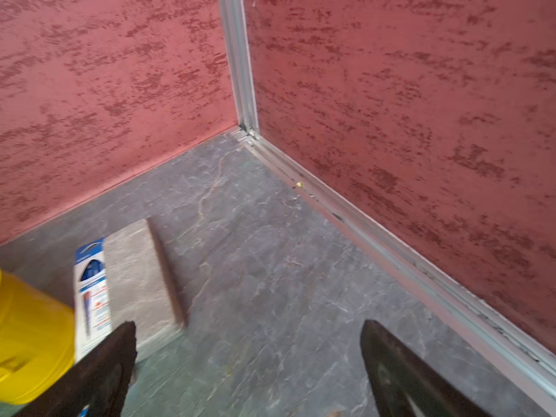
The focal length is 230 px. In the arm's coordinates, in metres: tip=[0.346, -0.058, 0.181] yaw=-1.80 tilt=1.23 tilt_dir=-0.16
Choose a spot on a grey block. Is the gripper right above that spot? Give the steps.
Grey block: at (139, 270)
Going straight down, the gripper lands at: (279, 397)
Error right in the image ≈ -0.155 m
Error up in the image ≈ 0.112 m
Image right, in the arm's axes = (cos(yaw), sin(yaw)) = (cos(-1.80), sin(-1.80)) = (-0.227, -0.974)
Image up, in the arm's axes = (-sin(yaw), cos(yaw)) = (0.974, -0.227)
Move = error right × image right + error up × image up = -0.155 × (-0.227, -0.974) + 0.112 × (0.974, -0.227) = (0.144, 0.126) m
New position = tip + move = (0.346, -0.058) + (0.144, 0.126) = (0.490, 0.068) m
Length of the move = √(0.144² + 0.126²) = 0.191 m
Lined up (within 0.02 m)? 0.191 ≥ 0.02, so no
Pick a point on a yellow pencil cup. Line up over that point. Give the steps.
Yellow pencil cup: at (5, 324)
Going straight down, the gripper lands at: (279, 397)
Error right in the image ≈ -0.217 m
Error up in the image ≈ 0.036 m
Image right, in the arm's axes = (cos(yaw), sin(yaw)) = (cos(-1.80), sin(-1.80)) = (-0.227, -0.974)
Image up, in the arm's axes = (-sin(yaw), cos(yaw)) = (0.974, -0.227)
Move = error right × image right + error up × image up = -0.217 × (-0.227, -0.974) + 0.036 × (0.974, -0.227) = (0.084, 0.203) m
New position = tip + move = (0.346, -0.058) + (0.084, 0.203) = (0.430, 0.145) m
Length of the move = √(0.084² + 0.203²) = 0.220 m
Lined up already (within 0.02 m)? 0.220 ≥ 0.02, so no
